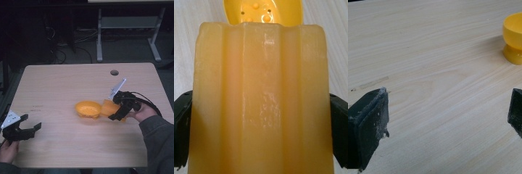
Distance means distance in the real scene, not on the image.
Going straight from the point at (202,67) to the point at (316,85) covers six centimetres.
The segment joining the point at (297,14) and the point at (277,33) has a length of twelve centimetres.
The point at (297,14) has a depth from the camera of eighteen centimetres.
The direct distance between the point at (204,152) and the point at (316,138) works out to five centimetres.
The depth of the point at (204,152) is seven centimetres.
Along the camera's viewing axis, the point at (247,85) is seven centimetres out.
